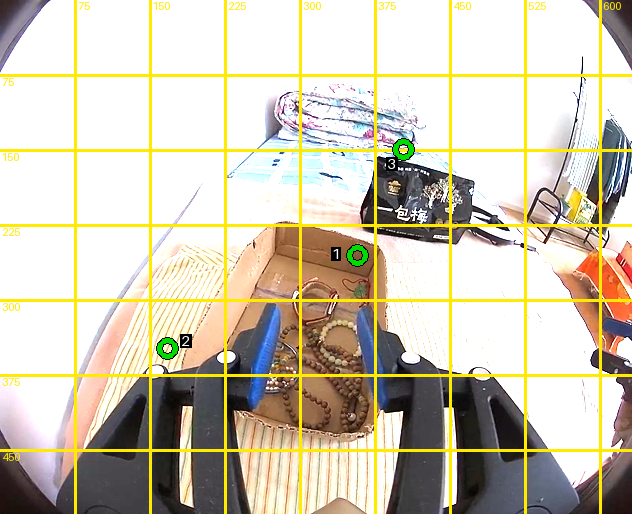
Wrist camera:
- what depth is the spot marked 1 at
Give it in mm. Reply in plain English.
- The camera depth at the spot marked 1 is 355 millimeters.
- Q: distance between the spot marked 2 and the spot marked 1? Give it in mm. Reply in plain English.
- Going straight from the spot marked 2 to the spot marked 1 covers 288 millimeters.
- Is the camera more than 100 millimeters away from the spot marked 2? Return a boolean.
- true
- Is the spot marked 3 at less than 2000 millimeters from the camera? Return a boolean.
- true
